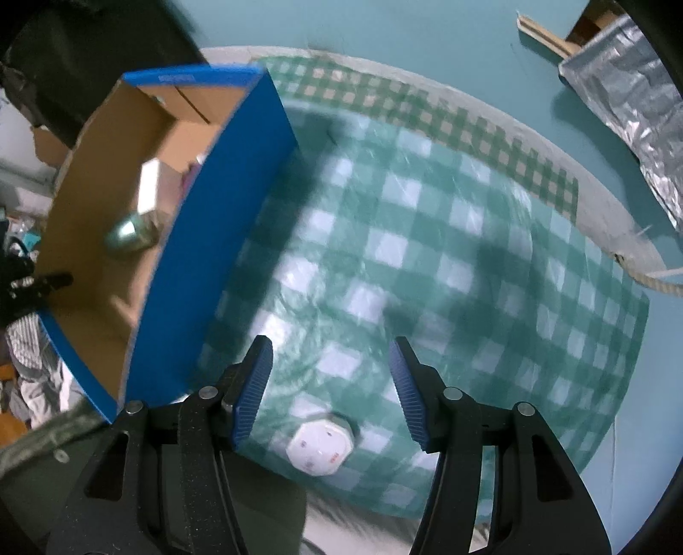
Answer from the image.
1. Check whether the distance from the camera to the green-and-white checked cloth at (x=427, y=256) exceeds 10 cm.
Yes.
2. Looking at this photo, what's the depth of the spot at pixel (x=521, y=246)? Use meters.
0.217
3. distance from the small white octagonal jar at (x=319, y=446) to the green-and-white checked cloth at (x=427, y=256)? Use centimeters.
20.0
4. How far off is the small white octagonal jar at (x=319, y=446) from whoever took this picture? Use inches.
8.0
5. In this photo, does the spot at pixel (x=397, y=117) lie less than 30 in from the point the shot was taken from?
Yes.
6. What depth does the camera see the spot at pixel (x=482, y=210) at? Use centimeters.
22.4
